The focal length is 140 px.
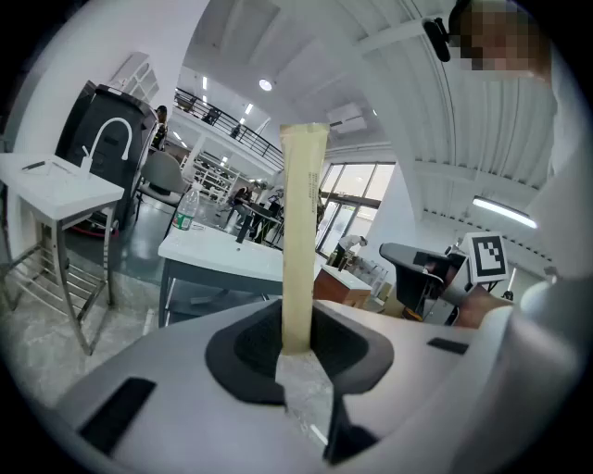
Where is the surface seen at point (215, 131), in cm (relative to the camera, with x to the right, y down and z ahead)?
(-301.0, -377.5, 404.8)

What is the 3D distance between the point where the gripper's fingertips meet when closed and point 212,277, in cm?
47.7

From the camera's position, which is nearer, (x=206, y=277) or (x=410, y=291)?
(x=410, y=291)

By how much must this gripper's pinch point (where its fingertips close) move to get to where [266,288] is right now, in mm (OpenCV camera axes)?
(-147, 196, 493)

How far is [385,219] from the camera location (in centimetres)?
386.8

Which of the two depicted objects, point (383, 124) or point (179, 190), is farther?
point (383, 124)

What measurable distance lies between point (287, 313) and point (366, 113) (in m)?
6.193

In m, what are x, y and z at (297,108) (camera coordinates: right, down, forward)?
(0.040, -5.087, 4.546)

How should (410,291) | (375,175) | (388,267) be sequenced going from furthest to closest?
(375,175), (388,267), (410,291)

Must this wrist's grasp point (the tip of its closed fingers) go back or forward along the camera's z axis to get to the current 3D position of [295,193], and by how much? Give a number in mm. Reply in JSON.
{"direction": "back", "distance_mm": 26}

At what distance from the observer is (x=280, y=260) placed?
0.824 m

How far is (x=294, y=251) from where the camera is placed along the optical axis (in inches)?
3.30

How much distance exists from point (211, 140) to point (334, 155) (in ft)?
17.455

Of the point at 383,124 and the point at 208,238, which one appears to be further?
the point at 383,124

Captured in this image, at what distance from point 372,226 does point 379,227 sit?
0.704ft

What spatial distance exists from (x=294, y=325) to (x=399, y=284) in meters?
0.198

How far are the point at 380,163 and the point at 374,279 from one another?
4.673 meters

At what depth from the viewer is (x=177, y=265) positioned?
371 mm

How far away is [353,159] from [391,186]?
245.4 cm

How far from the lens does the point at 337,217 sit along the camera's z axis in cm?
552.9

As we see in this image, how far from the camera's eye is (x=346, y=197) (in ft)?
17.845

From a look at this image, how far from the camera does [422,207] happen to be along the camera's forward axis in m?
2.947

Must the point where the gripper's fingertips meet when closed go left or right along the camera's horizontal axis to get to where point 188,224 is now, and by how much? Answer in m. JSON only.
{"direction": "left", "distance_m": 0.365}

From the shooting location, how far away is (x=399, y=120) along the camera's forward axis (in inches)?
45.43

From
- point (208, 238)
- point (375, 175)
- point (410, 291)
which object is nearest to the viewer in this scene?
point (410, 291)

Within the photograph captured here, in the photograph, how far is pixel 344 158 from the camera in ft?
19.265

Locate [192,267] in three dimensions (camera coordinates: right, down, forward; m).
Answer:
(-0.353, 0.113, 0.401)
